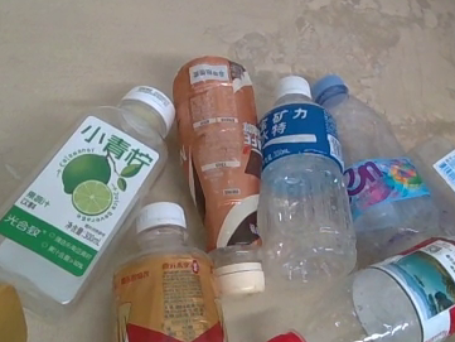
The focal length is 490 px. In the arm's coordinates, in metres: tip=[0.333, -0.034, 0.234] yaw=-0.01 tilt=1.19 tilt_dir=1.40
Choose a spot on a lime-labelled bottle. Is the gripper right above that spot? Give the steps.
Lime-labelled bottle: at (85, 193)
Spot straight below the gripper: below the picture
Offset right in the picture ≈ -0.034 m
Offset up in the picture ≈ 0.117 m
Picture right, in the arm's axes = (cos(yaw), sin(yaw)) = (cos(-0.01), sin(-0.01)) = (1.000, -0.010)
Picture up, in the arm's axes = (-sin(yaw), cos(yaw)) = (0.010, 1.000)
Move = offset right · picture right + offset up · picture up = -0.034 · (1.000, -0.010) + 0.117 · (0.010, 1.000) = (-0.033, 0.117) m
Target = tip + move = (0.333, -0.034) + (-0.033, 0.117) = (0.300, 0.083) m
Length of the move = √((-0.033)² + 0.117²) = 0.122 m
Lined up (within 0.02 m)? 0.122 ≥ 0.02, so no
